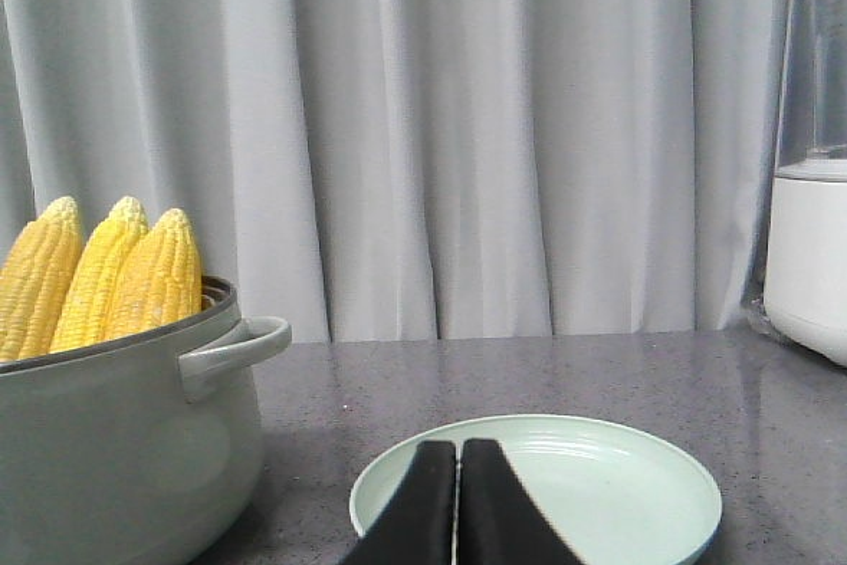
the corn cob at x=81, y=325 horizontal side vs hand: left
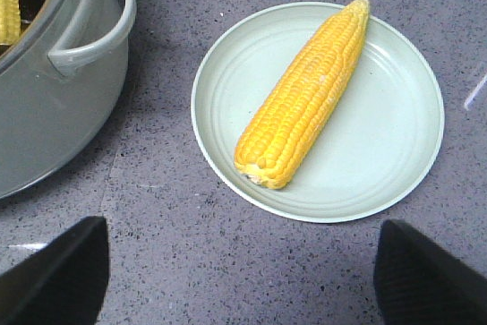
the bare white plate horizontal side vs hand: right
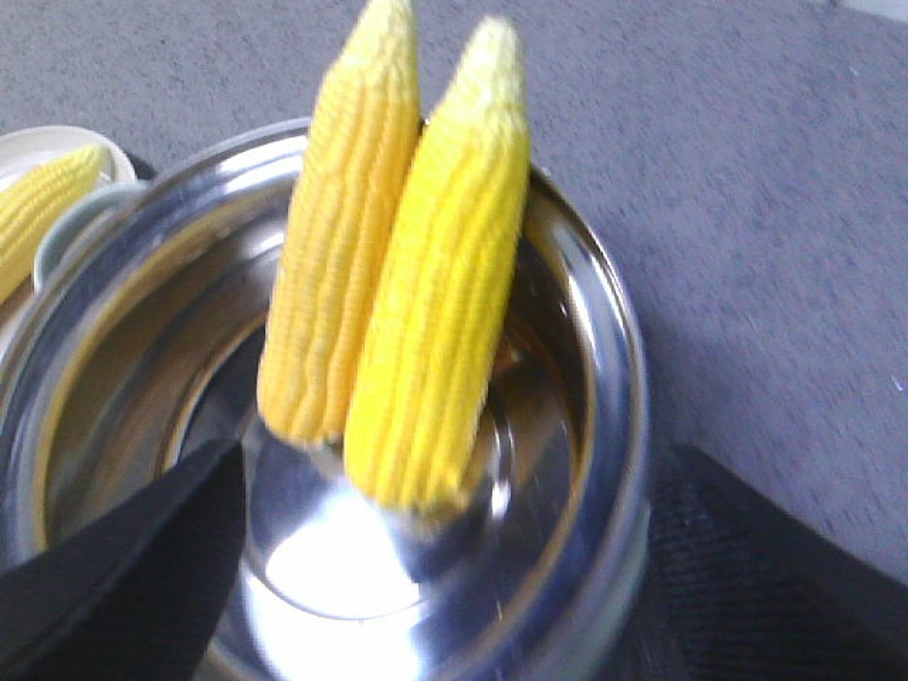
the corn cob at x=363, y=135 horizontal side vs hand: left
